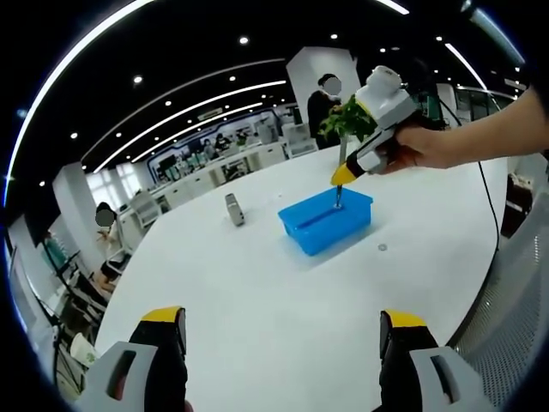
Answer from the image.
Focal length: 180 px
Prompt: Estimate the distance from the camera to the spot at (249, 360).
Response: 17.5 centimeters

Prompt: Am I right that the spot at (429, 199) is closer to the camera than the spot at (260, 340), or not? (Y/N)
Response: N

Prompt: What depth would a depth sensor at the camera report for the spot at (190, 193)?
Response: 243.4 centimeters

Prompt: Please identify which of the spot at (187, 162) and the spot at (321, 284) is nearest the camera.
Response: The spot at (321, 284)

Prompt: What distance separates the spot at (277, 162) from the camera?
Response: 271.4 centimeters

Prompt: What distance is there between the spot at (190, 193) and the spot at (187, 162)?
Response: 318.0 centimeters

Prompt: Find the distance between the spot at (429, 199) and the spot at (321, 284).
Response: 35.4 centimeters

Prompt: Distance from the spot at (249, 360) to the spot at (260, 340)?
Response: 3.3 centimeters

